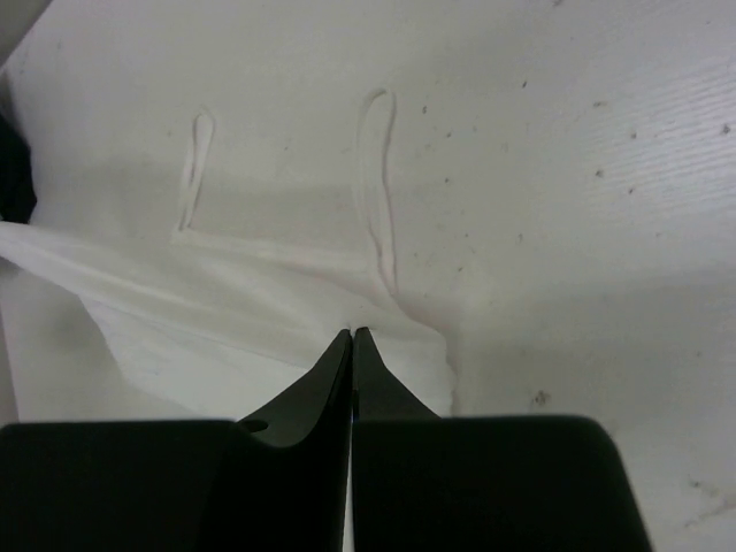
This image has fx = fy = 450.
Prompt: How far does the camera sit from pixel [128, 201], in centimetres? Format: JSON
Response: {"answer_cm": 41.6}

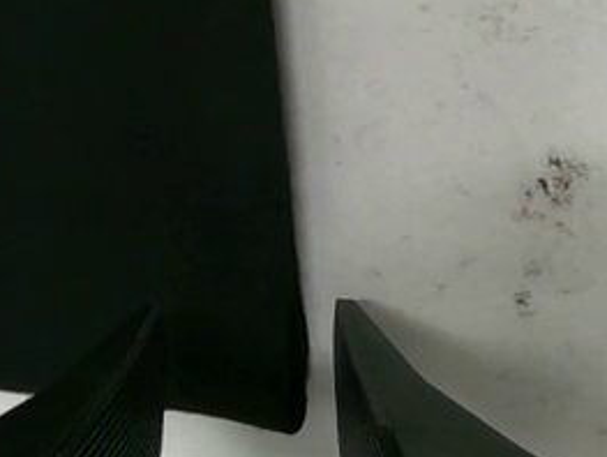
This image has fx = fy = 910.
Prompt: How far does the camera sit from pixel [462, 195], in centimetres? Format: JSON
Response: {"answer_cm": 13.9}

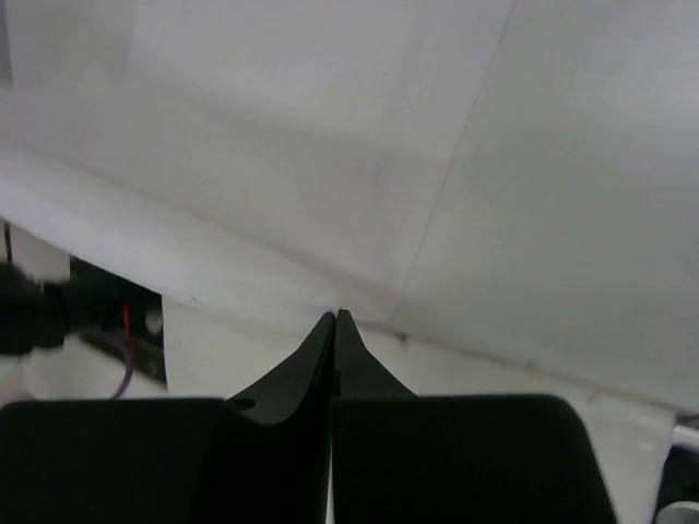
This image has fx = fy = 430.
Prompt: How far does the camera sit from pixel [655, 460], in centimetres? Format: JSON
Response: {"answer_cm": 21.3}

